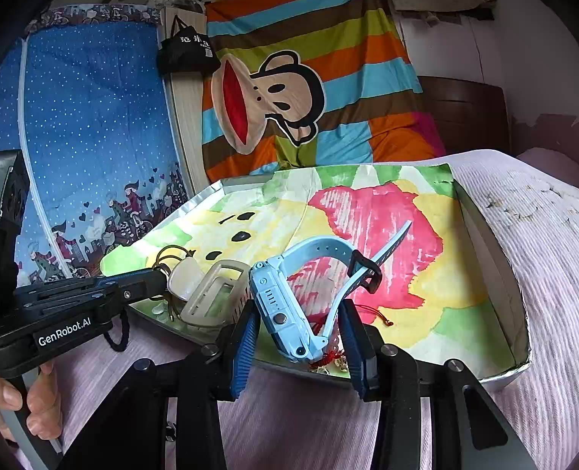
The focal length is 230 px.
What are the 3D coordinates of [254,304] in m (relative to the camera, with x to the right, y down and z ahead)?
(-0.017, 0.033, 0.107)

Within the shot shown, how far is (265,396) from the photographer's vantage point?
4.22 inches

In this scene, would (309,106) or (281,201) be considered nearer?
(281,201)

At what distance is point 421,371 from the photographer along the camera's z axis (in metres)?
0.063

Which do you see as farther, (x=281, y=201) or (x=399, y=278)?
(x=281, y=201)

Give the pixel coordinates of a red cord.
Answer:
[328, 356]

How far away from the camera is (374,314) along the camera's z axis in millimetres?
145

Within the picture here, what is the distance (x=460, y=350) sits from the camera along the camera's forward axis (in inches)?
3.98

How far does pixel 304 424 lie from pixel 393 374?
65mm

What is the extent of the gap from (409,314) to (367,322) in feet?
0.100

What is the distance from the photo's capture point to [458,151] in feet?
3.589

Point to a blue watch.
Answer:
(283, 305)

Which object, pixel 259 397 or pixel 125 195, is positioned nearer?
pixel 259 397

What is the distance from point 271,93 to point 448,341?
4.694 ft

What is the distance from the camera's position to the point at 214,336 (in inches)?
4.81

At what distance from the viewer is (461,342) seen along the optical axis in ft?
0.345

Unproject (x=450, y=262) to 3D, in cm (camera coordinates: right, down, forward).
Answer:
(13.9, 2.2, 16.5)

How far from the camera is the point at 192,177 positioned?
1.232m

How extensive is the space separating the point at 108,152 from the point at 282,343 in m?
1.001
